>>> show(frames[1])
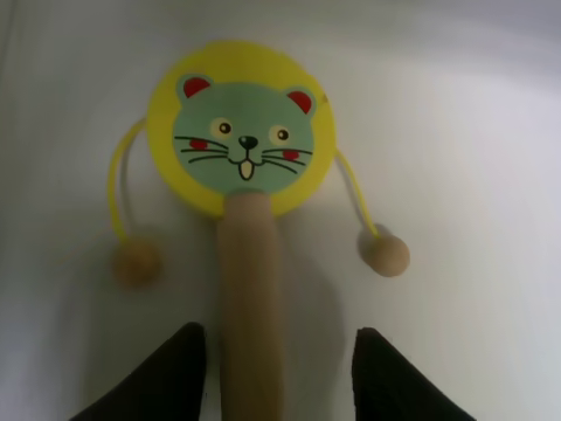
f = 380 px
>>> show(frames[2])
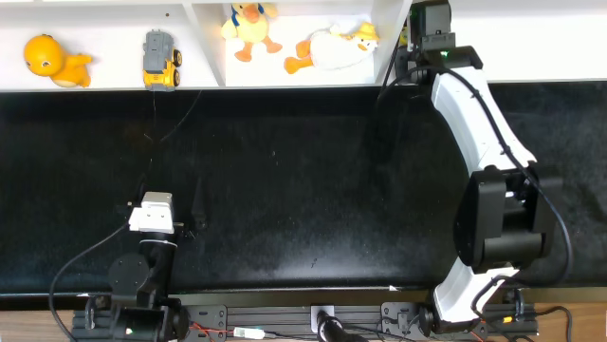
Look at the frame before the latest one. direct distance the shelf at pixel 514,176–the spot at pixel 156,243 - 0.109 m
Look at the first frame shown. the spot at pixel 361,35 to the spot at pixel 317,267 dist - 0.070 m
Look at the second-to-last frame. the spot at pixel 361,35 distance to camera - 0.114 m
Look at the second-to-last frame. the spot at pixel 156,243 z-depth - 0.093 m
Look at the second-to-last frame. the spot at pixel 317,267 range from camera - 0.097 m
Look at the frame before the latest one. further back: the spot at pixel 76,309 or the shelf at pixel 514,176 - the shelf at pixel 514,176
